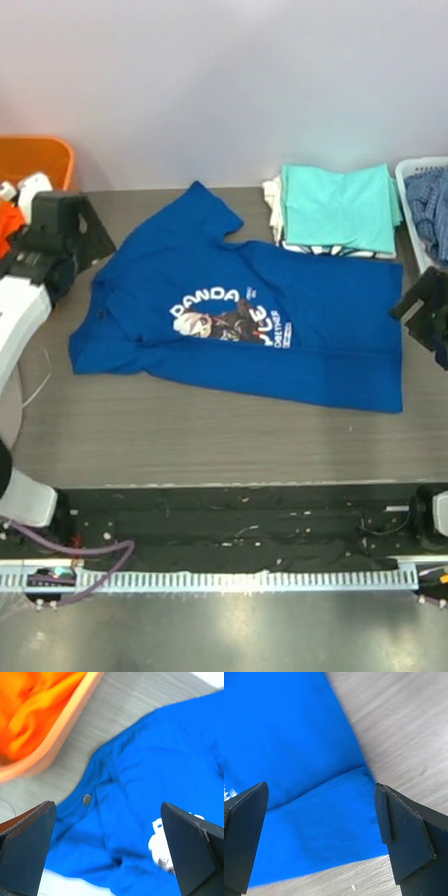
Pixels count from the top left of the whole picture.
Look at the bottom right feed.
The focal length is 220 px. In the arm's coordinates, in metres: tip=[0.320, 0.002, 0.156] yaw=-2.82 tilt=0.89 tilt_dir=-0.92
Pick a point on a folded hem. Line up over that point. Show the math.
Folded hem: pixel (330, 814)
Spot straight below the gripper: (363, 773)
Gap right in the picture ≈ -0.046 m
Gap up in the picture ≈ -0.057 m
Picture right, in the arm's axes = (cos(yaw), sin(yaw)) = (cos(-2.82), sin(-2.82)) = (-0.949, -0.316)
Picture up, in the arm's axes = (-sin(yaw), cos(yaw)) = (0.316, -0.949)
Move = gap right * picture right + gap up * picture up = -0.046 * (-0.949, -0.316) + (-0.057) * (0.316, -0.949) = (0.026, 0.069) m
Goal = tip + move = (0.320, 0.002) + (0.026, 0.069) = (0.346, 0.071) m
Distance to move = sqrt(0.026^2 + 0.069^2) = 0.074 m
Lined up to begin with (within 0.02 m)? 0.074 >= 0.02, so no
